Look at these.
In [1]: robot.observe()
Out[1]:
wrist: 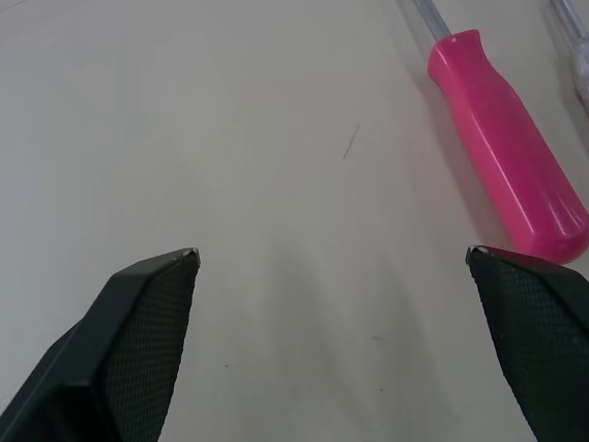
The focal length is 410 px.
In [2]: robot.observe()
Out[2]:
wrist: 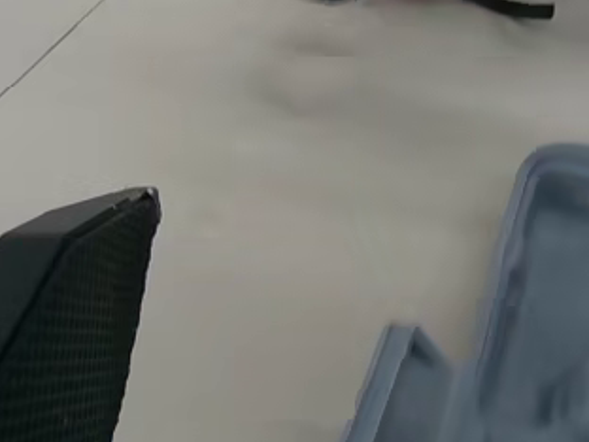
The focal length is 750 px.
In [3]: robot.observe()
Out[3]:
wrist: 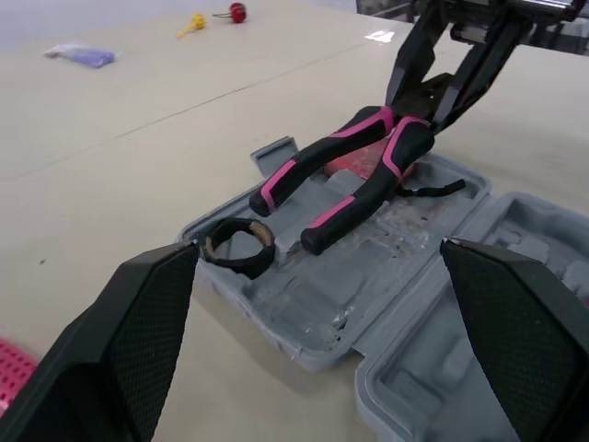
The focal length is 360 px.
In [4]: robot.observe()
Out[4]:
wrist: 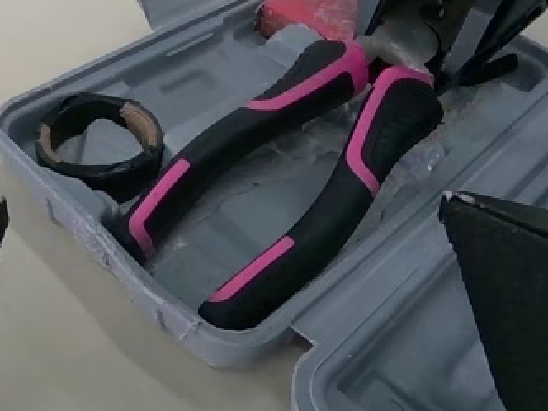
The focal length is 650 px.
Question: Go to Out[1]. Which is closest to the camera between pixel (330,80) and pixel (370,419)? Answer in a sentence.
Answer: Of pixel (330,80) and pixel (370,419), the lower depth value goes to pixel (370,419).

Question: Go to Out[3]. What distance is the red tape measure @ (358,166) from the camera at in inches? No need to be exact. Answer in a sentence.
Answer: Relative to the camera, the red tape measure @ (358,166) sits at a depth of 11 inches.

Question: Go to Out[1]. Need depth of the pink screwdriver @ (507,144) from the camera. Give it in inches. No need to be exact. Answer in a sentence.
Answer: Looking through the camera, the pink screwdriver @ (507,144) is about 5 inches away.

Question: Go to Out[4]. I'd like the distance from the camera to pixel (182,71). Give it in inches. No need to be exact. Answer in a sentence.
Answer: The estimated depth of pixel (182,71) from the camera is 10 inches.

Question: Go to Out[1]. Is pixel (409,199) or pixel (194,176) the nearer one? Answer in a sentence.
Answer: Between pixel (409,199) and pixel (194,176), the lens is nearest to pixel (409,199).

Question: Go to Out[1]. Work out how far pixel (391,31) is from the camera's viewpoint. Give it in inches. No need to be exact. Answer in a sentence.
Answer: Pixel (391,31) appears at a camera distance of 7 inches.

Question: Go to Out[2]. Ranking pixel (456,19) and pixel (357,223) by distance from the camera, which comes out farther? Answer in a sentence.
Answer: When pixel (456,19) and pixel (357,223) are compared by camera distance, the farther is pixel (456,19).

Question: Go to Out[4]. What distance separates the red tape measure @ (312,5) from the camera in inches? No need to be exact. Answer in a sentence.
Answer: The scene depth at the red tape measure @ (312,5) is 11 inches.

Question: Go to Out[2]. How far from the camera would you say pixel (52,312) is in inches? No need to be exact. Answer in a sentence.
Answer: The depth of pixel (52,312) is 3 inches.

